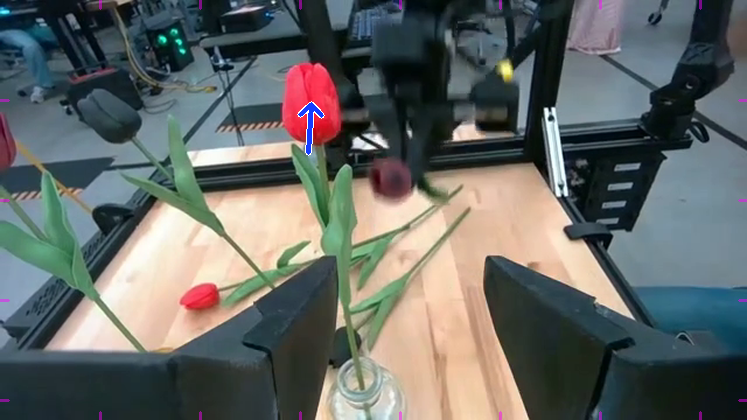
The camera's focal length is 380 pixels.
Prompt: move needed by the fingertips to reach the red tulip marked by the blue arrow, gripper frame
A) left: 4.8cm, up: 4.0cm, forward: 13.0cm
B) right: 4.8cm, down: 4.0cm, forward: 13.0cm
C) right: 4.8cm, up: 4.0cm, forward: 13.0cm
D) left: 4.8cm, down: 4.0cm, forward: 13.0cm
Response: A) left: 4.8cm, up: 4.0cm, forward: 13.0cm

